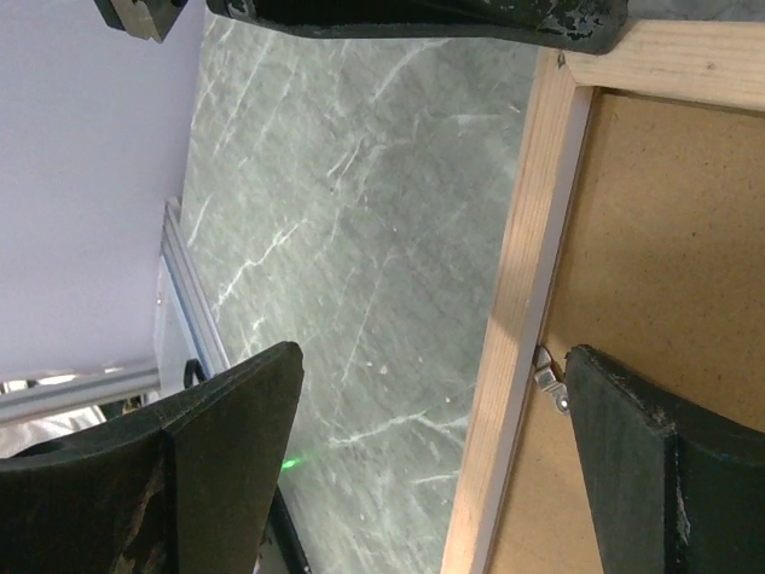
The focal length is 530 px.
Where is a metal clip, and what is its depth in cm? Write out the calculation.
Pixel: (545, 377)
Edges: (535, 353), (566, 415)
Size in pixels = √((566 − 535)² + (415 − 353)²) = 69 px
True size ≈ 2.1 cm
Distance from the camera = focal length × true size ÷ size in pixels = 530 × 2.1 ÷ 69 = 16.1 cm
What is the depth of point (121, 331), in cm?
64.6
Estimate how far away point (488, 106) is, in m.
0.18
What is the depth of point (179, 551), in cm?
8.3
